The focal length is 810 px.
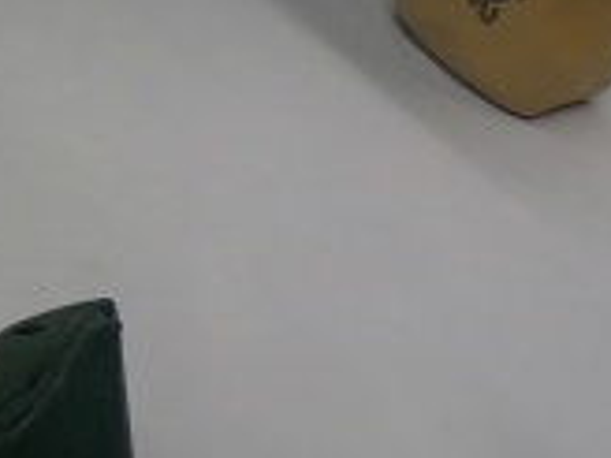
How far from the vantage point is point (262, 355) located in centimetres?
16.8

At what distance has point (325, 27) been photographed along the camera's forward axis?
0.915ft

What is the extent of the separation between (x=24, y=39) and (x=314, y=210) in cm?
9.3

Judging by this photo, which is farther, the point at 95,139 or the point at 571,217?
the point at 571,217

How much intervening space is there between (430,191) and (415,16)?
3.30 inches

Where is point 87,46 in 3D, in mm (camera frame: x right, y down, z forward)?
(-59, -50, 235)

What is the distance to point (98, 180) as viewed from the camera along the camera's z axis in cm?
19.7

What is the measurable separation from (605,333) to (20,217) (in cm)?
14.0

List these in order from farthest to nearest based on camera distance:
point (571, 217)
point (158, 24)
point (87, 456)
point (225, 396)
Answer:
point (158, 24) → point (571, 217) → point (225, 396) → point (87, 456)

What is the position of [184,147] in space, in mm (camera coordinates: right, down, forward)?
(-30, -20, 213)

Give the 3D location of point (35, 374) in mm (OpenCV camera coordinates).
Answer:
(-25, 14, 78)

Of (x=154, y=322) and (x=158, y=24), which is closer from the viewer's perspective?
(x=154, y=322)

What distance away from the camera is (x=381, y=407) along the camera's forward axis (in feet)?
0.54

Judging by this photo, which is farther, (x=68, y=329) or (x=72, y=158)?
(x=72, y=158)

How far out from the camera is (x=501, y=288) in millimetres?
201

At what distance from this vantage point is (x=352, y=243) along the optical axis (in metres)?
0.20

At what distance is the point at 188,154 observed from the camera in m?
0.21

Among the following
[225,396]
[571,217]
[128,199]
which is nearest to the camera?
[225,396]

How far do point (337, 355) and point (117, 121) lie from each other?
8.7 cm

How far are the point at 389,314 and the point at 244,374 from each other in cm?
3.9

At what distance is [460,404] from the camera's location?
170mm

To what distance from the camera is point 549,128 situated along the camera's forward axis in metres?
0.27

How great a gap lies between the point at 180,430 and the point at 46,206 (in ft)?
0.21
